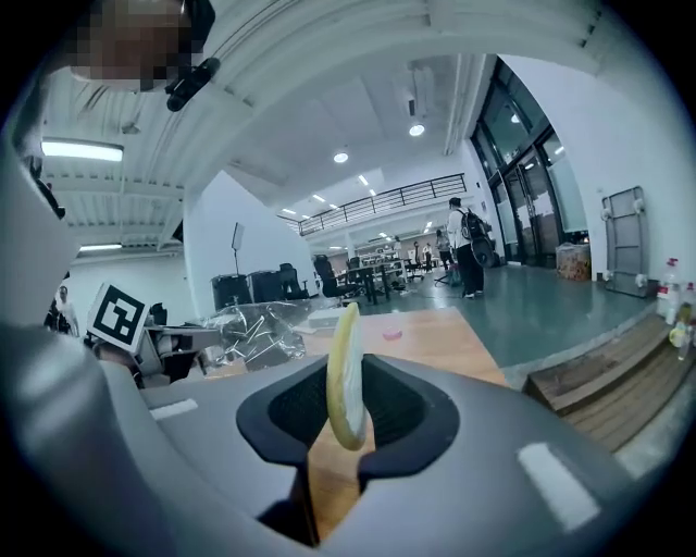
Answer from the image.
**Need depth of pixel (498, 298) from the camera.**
~1.99 m

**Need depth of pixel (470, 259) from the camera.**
~2.31 m

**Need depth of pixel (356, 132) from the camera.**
~4.75 m

